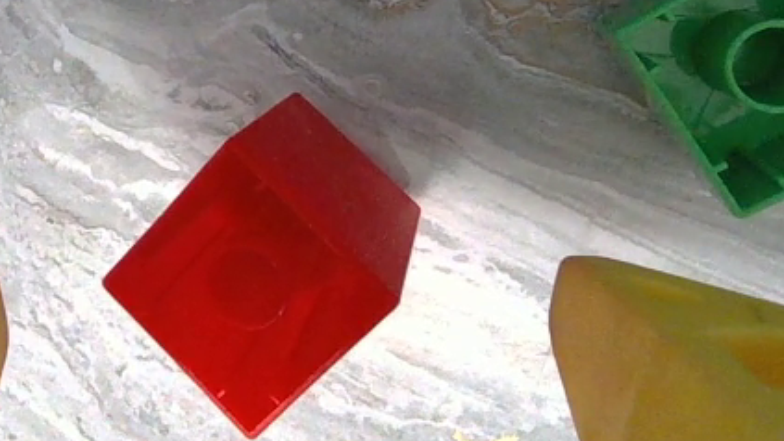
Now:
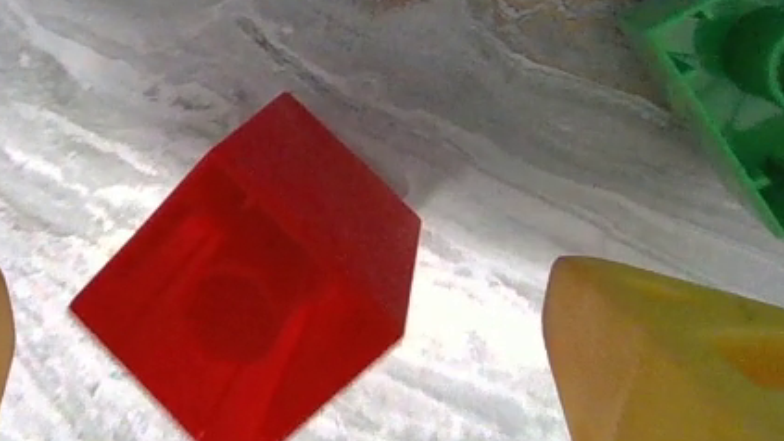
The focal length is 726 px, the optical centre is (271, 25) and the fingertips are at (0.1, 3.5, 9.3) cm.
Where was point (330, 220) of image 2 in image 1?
[337, 207]
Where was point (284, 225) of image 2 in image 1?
[293, 207]
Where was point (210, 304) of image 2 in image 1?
[230, 280]
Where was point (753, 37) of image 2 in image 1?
[719, 38]
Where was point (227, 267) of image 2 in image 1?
[244, 246]
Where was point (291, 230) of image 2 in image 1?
[299, 212]
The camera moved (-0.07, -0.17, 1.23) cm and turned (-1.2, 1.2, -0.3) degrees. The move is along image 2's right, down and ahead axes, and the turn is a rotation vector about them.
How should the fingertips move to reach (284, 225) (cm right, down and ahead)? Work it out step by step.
In image 1: (293, 207)
Lens distortion: small
Without the rotation = (293, 207) rotated by (1.2, -1.2, 0.3) degrees = (277, 191)
Parallax in y = 191 − 225 = -34 px
Pixels from centre = 191 − 25 = 166 px
Depth = (focal length × move down − pixels from centre × move ahead) ÷ parallax = (726 × (-0.17) − 166 × 1.23) ÷ (-34) = (-123.42 − 204.18) ÷ (-34) = -327.6 ÷ (-34) = 9.6 cm
Right of the camera = (x − centre x) × depth ÷ focal length = (284 − 271) × 9.6 ÷ 726 = 0.2 cm
Down from the camera = (y − centre y) × depth ÷ focal length = (225 − 25) × 9.6 ÷ 726 = 2.6 cm
From the fingertips = (right, down, depth) − fingertips = (0.2, 2.6, 9.6) − (0.1, 3.5, 9.3) = (0.1, -0.9, 0.3) cm
Would closing now pinch that exact spot? maybe
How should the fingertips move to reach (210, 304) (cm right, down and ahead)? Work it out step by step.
In image 1: (230, 280)
Lens distortion: small
Without the rotation = (230, 280) rotated by (1.2, -1.2, 0.3) degrees = (214, 263)
Parallax in y = 263 − 304 = -41 px
Pixels from centre = 263 − 25 = 238 px
Depth = (focal length × move down − pixels from centre × move ahead) ÷ parallax = (726 × (-0.17) − 238 × 1.23) ÷ (-41) = (-123.42 − 292.74) ÷ (-41) = -416.16 ÷ (-41) = 10.2 cm
Right of the camera = (x − centre x) × depth ÷ focal length = (210 − 271) × 10.2 ÷ 726 = -0.9 cm
Down from the camera = (y − centre y) × depth ÷ focal length = (304 − 25) × 10.2 ÷ 726 = 3.9 cm
From the fingertips = (right, down, depth) − fingertips = (-0.9, 3.9, 10.2) − (0.1, 3.5, 9.3) = (-1.0, 0.4, 0.9) cm
Would closing now pinch that exact spot? maybe
